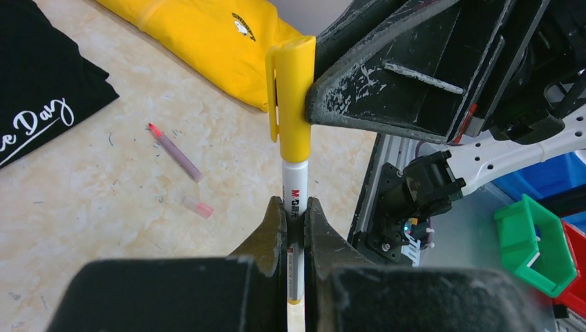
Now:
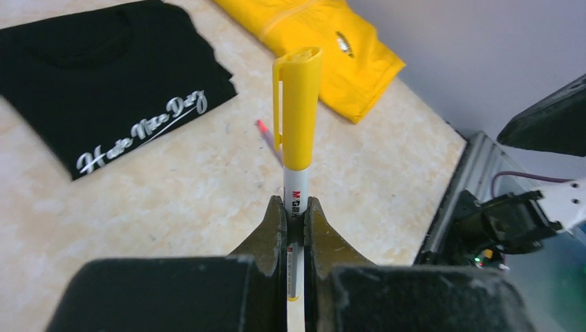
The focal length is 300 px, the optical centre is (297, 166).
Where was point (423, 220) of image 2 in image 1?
[350, 201]
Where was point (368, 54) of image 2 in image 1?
[271, 36]
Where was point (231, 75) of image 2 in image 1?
[106, 75]
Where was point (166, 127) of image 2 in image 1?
[18, 150]
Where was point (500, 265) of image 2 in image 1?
[427, 230]
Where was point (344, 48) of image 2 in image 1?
[243, 30]
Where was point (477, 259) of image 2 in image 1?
[405, 228]
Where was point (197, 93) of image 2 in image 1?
[56, 102]
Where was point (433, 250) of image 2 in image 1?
[363, 229]
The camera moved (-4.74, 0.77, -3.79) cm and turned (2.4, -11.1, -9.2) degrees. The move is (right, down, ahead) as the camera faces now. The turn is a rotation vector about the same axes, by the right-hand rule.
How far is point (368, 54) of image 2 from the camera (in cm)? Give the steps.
In image 1: (271, 36)
Lens distortion: small
Without the rotation = (271, 36) rotated by (-2.4, 11.1, 9.2) degrees = (349, 52)
Parallax in x = 349 - 368 = -19 px
Pixels from centre = 349 - 297 = 52 px
Depth = (focal length × move right - pixels from centre × move ahead) / parallax = (300 × (-4.74) - 52 × (-3.79)) / (-19) = (-1422 - (-197.08)) / (-19) = -1224.92 / (-19) = 64.5 cm
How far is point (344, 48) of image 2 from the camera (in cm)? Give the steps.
In image 1: (243, 30)
Lens distortion: small
Without the rotation = (243, 30) rotated by (-2.4, 11.1, 9.2) degrees = (323, 44)
Parallax in x = 323 - 344 = -21 px
Pixels from centre = 323 - 297 = 26 px
Depth = (focal length × move right - pixels from centre × move ahead) / parallax = (300 × (-4.74) - 26 × (-3.79)) / (-21) = (-1422 - (-98.54)) / (-21) = -1323.46 / (-21) = 63.0 cm
